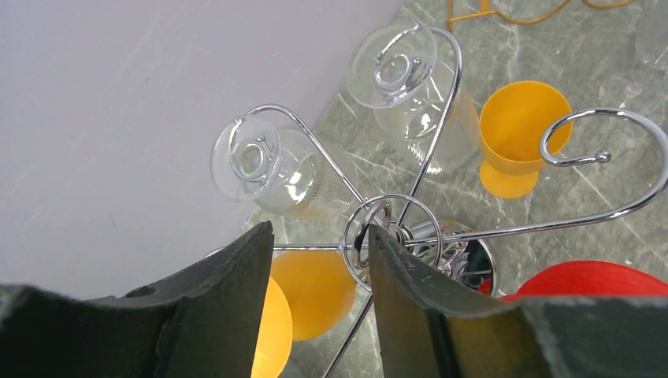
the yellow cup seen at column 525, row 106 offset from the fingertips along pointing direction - 21.7 cm
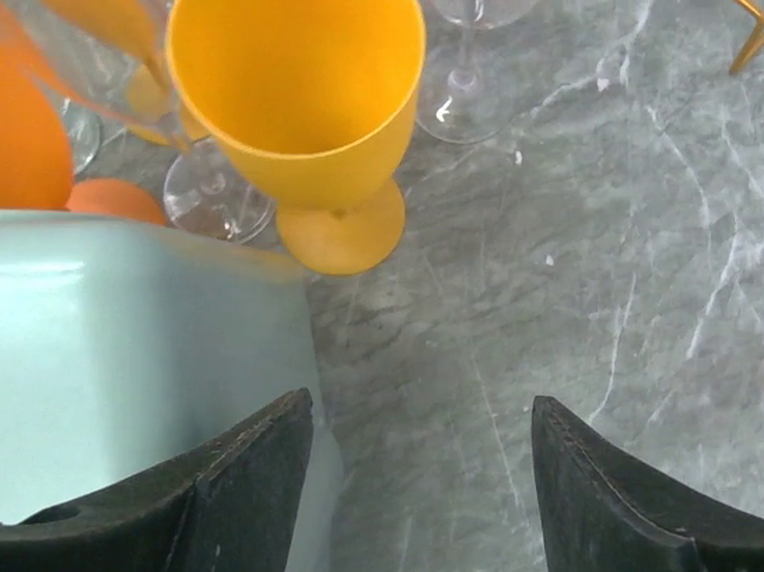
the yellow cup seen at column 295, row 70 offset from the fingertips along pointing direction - 16.5 cm
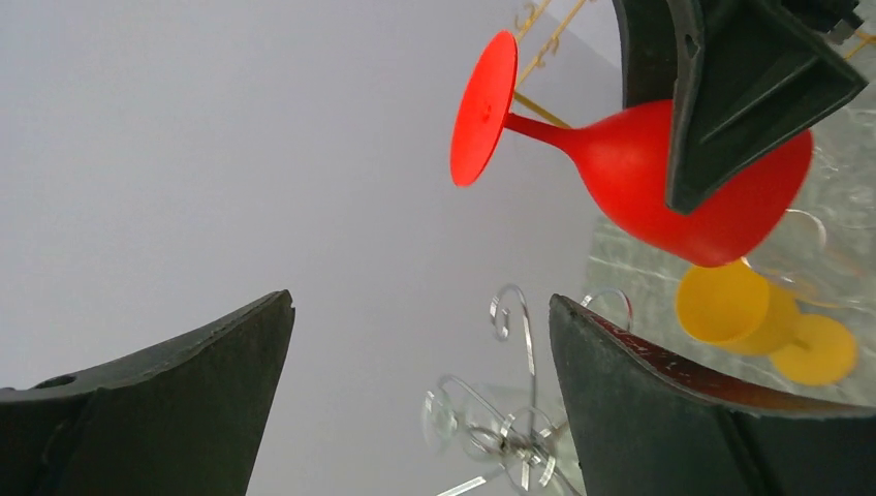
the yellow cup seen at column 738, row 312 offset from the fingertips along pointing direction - 15.6 cm
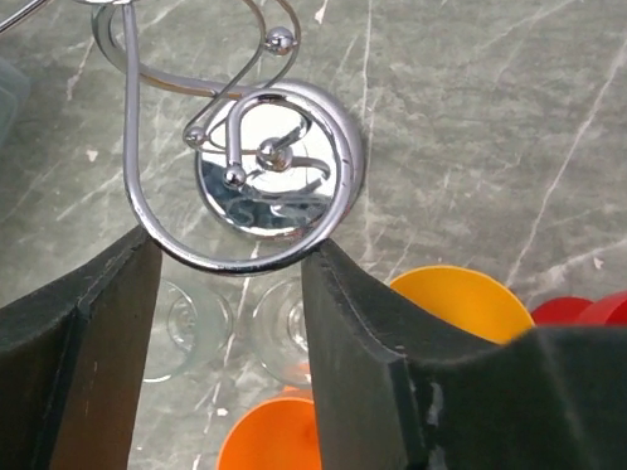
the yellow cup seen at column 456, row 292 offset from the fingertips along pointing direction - 5.7 cm
